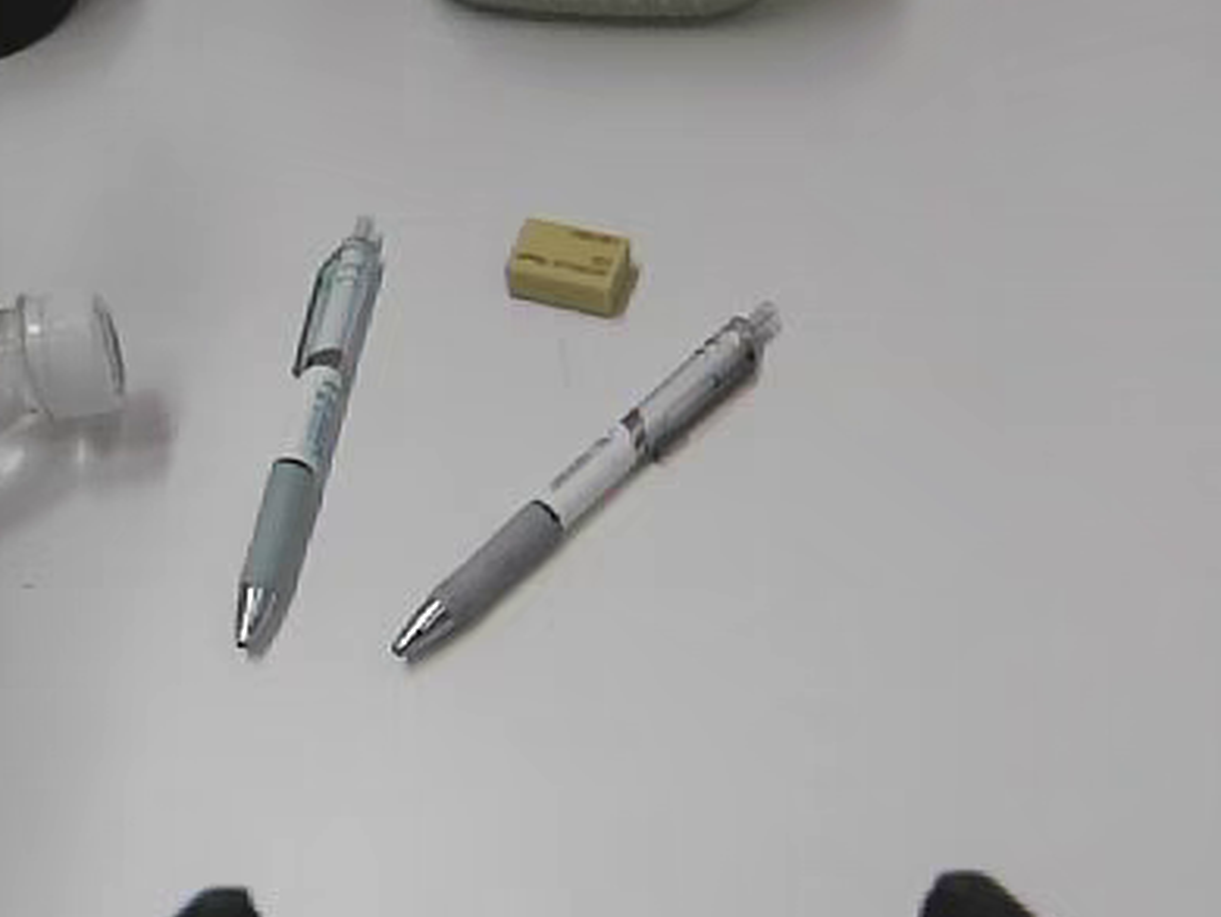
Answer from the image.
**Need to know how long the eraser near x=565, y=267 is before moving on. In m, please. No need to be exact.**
0.04 m

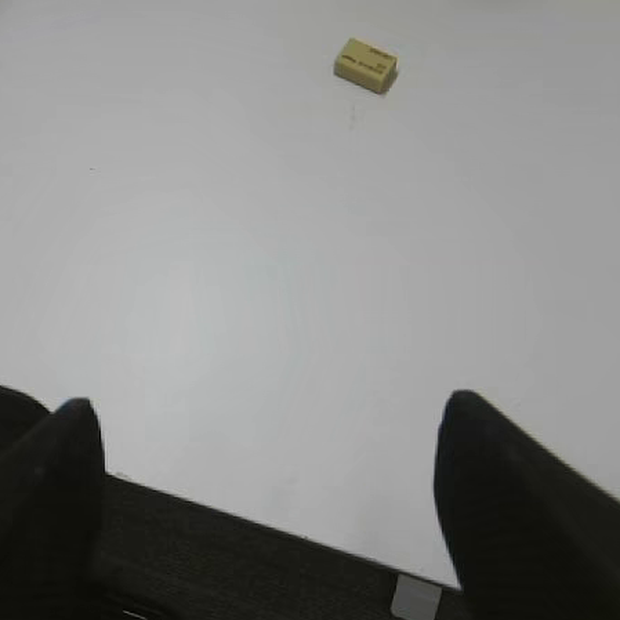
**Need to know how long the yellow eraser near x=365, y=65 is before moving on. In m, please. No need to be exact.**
0.03 m

